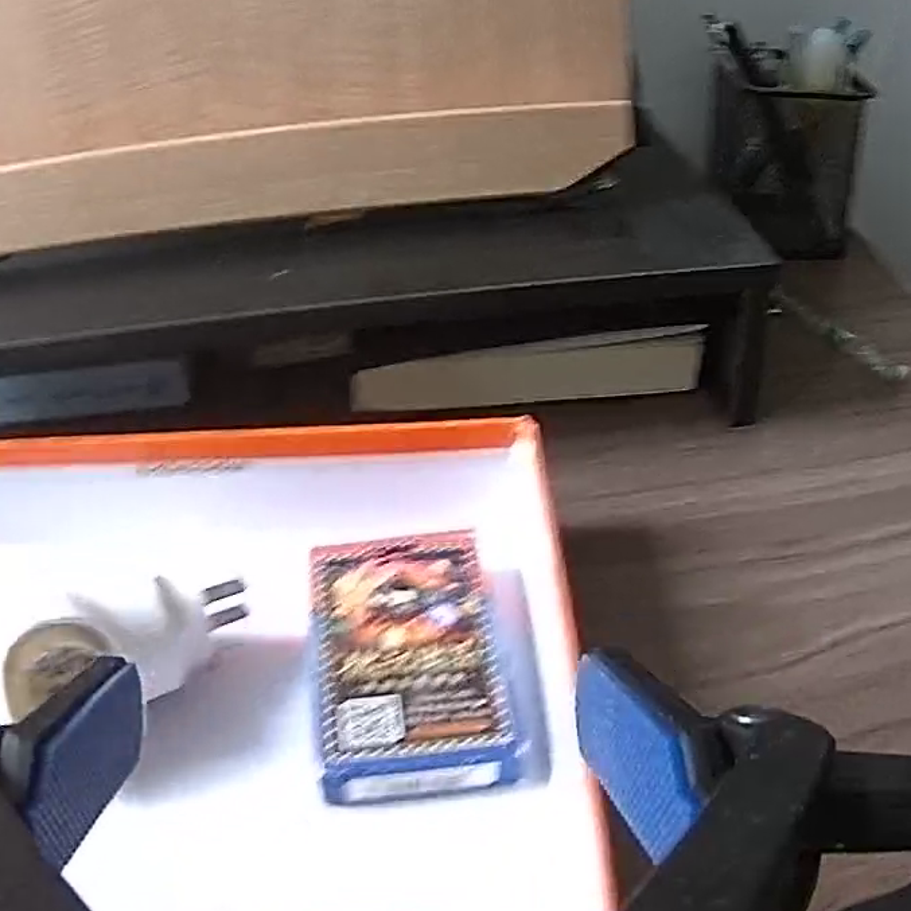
[request] relative to the black monitor riser, is the orange-rimmed white box seen at <534, 512> left or right in the picture?
[reply] Right.
[request] Compared with 2 centimeters, is the red card box seen at <413, 666> narrower? True or false?
[reply] False.
[request] In the camera's frame, what displacement brings the black monitor riser seen at <218, 310> to where the red card box seen at <413, 666> is? Give left/right, up/down and forward/back. Report lengths in centimeters.
[reply] 6.6 centimeters to the right, then 11.1 centimeters down, then 6.8 centimeters back.
